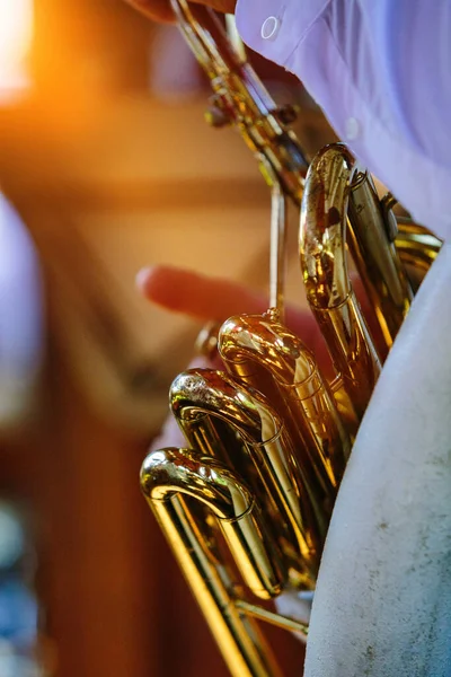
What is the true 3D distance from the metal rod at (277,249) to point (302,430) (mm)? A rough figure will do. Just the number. 108
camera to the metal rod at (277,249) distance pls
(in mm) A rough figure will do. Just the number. 547
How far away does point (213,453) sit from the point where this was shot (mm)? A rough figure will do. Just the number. 498
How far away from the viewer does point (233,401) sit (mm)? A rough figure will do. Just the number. 462
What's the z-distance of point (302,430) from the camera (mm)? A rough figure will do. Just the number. 478
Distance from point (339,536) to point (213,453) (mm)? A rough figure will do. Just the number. 95
